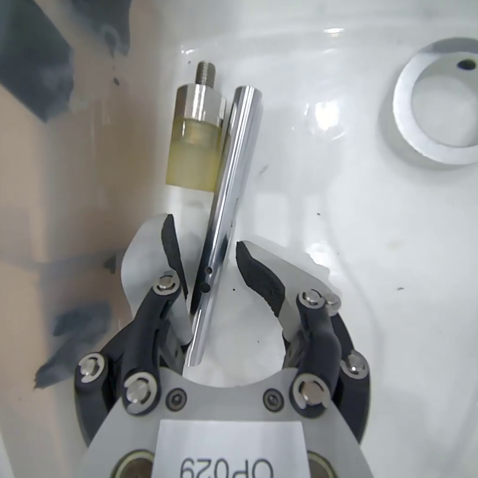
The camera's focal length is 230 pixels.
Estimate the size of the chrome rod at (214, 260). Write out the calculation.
Real size ≈ 15.0 cm
Edges: (193, 365), (251, 86)
Size in the image = sqrt((251 - 193)^2 + (365 - 86)^2) = 285 px
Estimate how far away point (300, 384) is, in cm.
6.1
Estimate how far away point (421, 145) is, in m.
0.083
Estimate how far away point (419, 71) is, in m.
0.080
